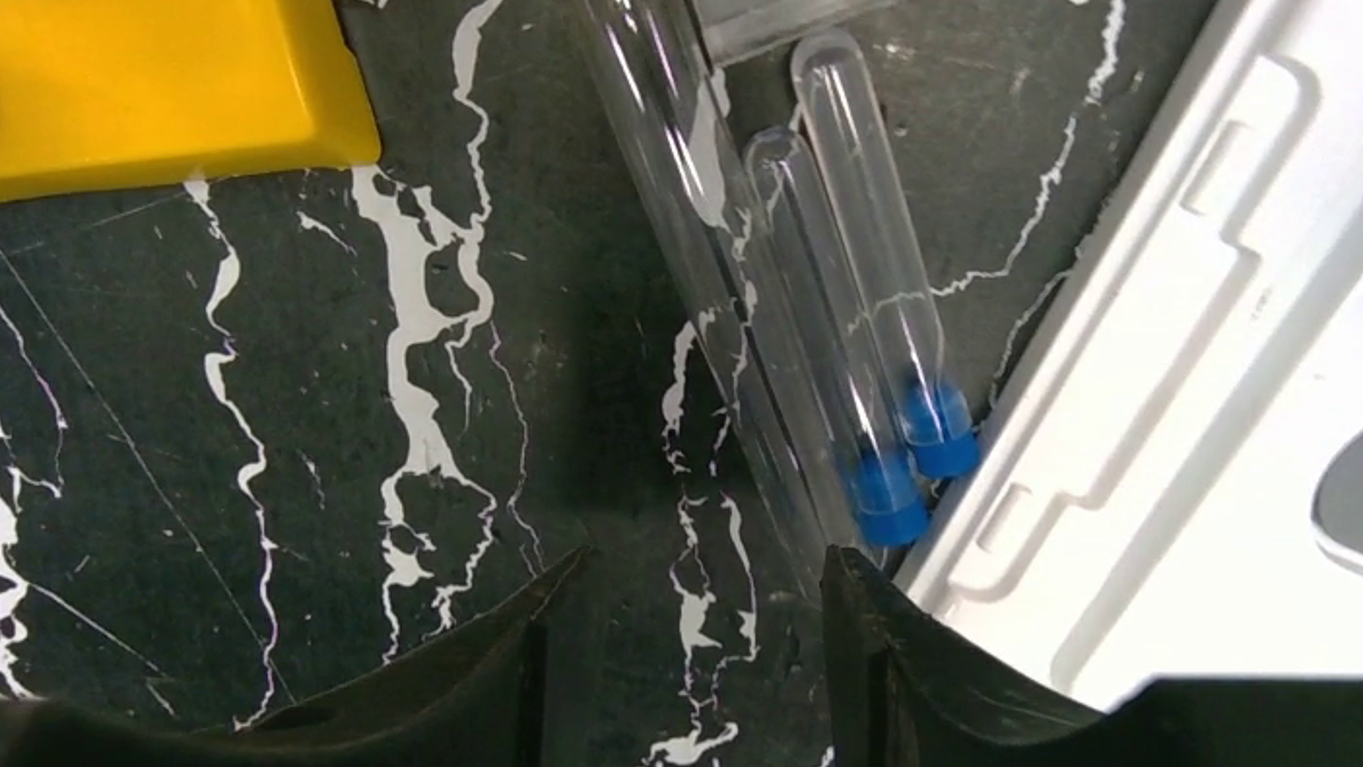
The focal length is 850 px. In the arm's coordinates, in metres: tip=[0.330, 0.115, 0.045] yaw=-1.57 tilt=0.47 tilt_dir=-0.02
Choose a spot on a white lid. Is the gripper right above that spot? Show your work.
White lid: pixel (1317, 305)
Where the gripper would land: (713, 487)
Offset right in the picture ≈ 0.112 m
Offset up in the picture ≈ 0.042 m
Picture right, in the arm's axes = (cos(yaw), sin(yaw)) = (cos(-1.57), sin(-1.57)) = (0.001, -1.000)
Picture up, in the arm's axes = (-sin(yaw), cos(yaw)) = (1.000, 0.001)
Move = offset right * picture right + offset up * picture up = 0.112 * (0.001, -1.000) + 0.042 * (1.000, 0.001) = (0.042, -0.112) m
Goal = tip + move = (0.330, 0.115) + (0.042, -0.112) = (0.372, 0.003) m
Distance to move = sqrt(0.042^2 + (-0.112)^2) = 0.120 m
Lined up (within 0.02 m)? 0.120 >= 0.02, so no
